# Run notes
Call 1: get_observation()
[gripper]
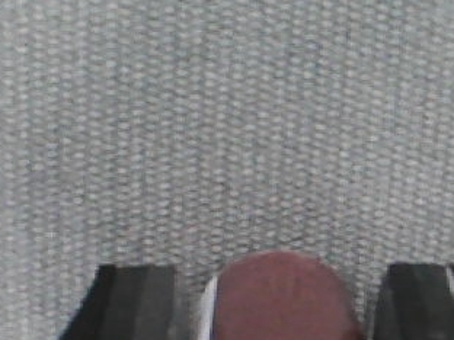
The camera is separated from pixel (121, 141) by 5 inches.
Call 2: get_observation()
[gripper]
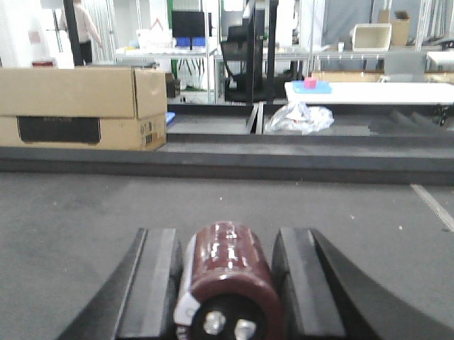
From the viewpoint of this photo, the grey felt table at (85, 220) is 31 inches away.
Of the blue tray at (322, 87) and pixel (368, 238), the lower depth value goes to pixel (368, 238).
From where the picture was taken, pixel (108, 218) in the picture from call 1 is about 5 inches away.
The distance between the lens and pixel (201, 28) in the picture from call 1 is 5 inches.
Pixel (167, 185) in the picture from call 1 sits 5 inches from the camera.
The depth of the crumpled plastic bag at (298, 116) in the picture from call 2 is 62 inches.
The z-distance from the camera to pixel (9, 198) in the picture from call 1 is 5 inches.
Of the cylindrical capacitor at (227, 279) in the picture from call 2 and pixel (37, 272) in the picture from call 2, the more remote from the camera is pixel (37, 272) in the picture from call 2.
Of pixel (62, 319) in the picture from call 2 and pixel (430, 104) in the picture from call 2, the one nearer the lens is pixel (62, 319) in the picture from call 2.
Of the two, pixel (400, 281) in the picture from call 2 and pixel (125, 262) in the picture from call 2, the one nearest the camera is pixel (125, 262) in the picture from call 2.
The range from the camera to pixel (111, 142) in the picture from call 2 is 38 inches.
